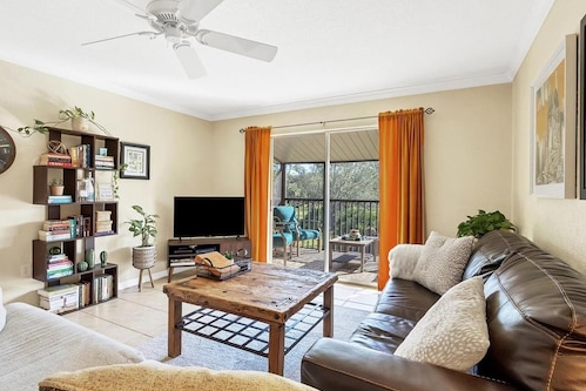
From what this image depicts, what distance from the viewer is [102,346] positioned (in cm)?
136

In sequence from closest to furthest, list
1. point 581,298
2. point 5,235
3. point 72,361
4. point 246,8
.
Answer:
point 581,298 → point 72,361 → point 246,8 → point 5,235

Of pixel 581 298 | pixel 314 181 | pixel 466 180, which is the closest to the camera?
pixel 581 298

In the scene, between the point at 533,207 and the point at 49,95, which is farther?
the point at 49,95

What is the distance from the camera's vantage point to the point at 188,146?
4.63 metres

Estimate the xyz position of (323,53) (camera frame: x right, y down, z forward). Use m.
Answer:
(0.26, -1.24, 2.79)

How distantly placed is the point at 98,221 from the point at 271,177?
2287 millimetres

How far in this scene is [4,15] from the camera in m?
2.10

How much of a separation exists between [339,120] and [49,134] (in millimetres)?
3229

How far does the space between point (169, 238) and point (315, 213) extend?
2.13 m

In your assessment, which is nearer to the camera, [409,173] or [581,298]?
[581,298]

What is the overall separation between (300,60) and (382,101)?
1406 mm

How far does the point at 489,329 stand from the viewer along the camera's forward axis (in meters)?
1.11

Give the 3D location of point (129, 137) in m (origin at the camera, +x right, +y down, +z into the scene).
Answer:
(-2.00, -0.70, 3.77)

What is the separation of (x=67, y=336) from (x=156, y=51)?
2.29m

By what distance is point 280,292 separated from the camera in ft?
6.93

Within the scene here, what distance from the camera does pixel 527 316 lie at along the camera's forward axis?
951mm

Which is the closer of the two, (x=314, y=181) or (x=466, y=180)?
(x=466, y=180)

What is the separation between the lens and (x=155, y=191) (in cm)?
414

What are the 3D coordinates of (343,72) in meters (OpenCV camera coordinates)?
(0.50, -1.24, 3.23)

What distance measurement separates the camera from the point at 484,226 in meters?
2.84

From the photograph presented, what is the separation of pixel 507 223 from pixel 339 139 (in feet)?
7.04

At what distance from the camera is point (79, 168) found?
9.94ft
